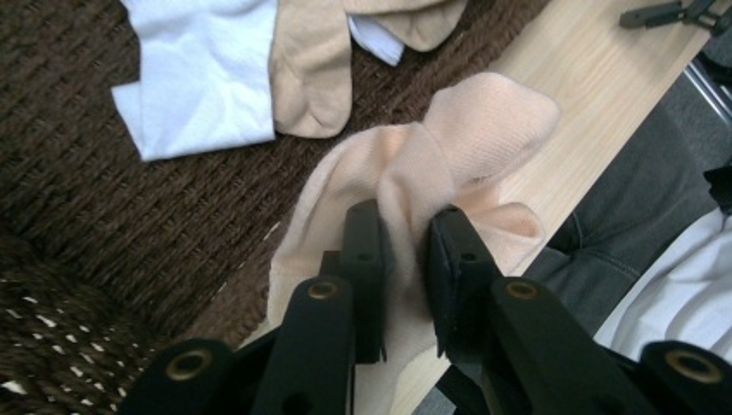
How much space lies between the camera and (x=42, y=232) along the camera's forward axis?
0.744 feet

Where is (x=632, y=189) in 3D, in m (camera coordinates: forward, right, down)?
(0.435, 0.311, -0.022)

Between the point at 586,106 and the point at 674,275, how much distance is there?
0.238 meters

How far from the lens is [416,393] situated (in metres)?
0.296

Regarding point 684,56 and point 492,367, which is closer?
point 492,367

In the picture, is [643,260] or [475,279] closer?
[475,279]

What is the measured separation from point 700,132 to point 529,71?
1262 mm

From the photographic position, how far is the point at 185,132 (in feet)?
0.765

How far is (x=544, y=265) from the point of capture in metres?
0.439

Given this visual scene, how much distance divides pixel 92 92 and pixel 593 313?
1.626 feet

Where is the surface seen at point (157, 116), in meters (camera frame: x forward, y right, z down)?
(0.229, -0.128, -0.056)

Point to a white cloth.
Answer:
[204,73]

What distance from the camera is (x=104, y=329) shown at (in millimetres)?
204

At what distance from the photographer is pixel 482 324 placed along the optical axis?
0.079m

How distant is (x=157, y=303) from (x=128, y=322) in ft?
0.066

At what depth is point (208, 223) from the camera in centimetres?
24.9

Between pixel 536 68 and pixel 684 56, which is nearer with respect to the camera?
pixel 536 68

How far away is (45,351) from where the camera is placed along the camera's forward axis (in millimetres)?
164

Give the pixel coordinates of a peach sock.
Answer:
(448, 147)
